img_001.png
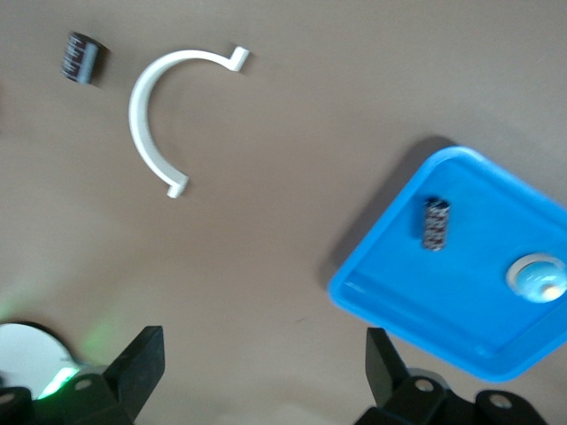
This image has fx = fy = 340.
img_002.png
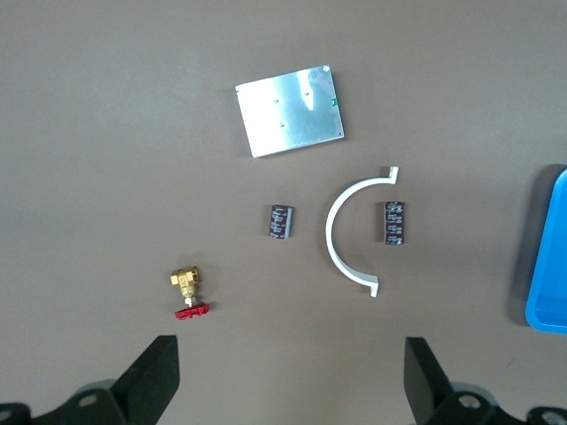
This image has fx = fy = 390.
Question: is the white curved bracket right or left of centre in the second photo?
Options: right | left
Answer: right

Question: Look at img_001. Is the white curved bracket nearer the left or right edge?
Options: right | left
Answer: left

